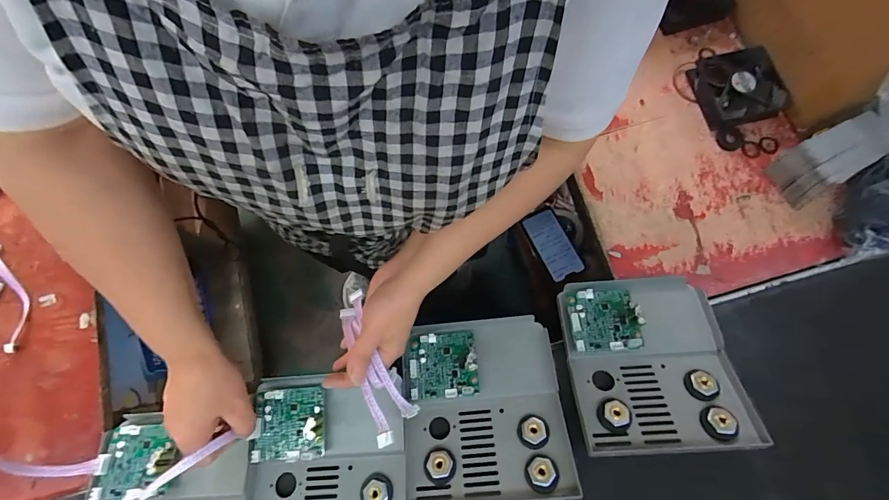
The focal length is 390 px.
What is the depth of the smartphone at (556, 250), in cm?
79.6
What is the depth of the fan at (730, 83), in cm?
49.9
